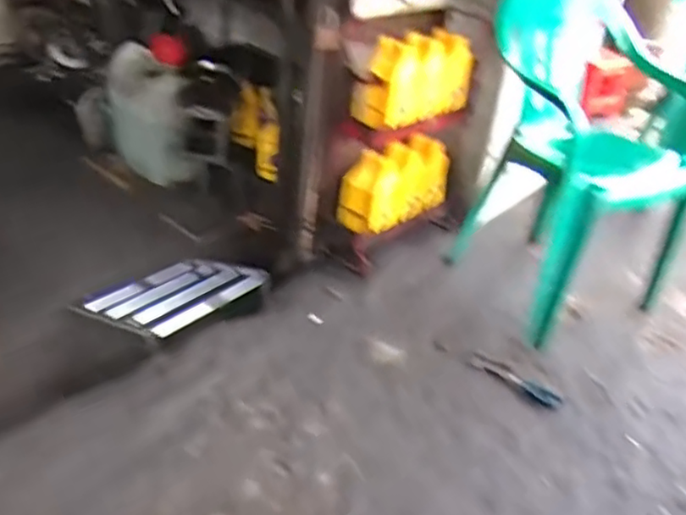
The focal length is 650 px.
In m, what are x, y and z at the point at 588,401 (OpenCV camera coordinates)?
(0.573, 0.336, 1.517)

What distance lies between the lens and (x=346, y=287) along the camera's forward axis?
68.08 inches

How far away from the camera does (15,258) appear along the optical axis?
71.78 inches

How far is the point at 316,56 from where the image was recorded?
5.135 ft

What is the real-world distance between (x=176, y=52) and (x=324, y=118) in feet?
2.658

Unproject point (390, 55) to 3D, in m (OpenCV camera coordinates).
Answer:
(0.112, -0.473, 1.520)

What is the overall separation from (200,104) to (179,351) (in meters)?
0.889

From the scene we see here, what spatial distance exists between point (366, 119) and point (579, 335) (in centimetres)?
75.3

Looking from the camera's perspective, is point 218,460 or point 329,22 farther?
point 329,22

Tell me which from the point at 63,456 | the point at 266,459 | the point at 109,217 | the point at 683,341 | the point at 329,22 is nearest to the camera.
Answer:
the point at 63,456

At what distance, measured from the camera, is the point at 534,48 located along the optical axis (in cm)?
156.0

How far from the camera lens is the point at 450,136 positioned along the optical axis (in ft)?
6.261

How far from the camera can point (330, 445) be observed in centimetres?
129.5

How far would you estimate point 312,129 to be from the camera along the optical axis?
1.685 metres

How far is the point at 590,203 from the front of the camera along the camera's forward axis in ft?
4.660

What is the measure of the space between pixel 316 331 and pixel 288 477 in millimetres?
426

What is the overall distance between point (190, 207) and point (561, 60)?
128.5cm

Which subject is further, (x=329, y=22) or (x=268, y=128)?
(x=268, y=128)

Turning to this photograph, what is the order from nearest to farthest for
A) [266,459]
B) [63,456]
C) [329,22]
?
1. [63,456]
2. [266,459]
3. [329,22]

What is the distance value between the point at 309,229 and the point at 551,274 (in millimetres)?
672

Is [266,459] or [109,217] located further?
[109,217]

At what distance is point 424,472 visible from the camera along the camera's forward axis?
1.251m

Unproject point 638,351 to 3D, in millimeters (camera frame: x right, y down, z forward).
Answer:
(761, 241, 1674)
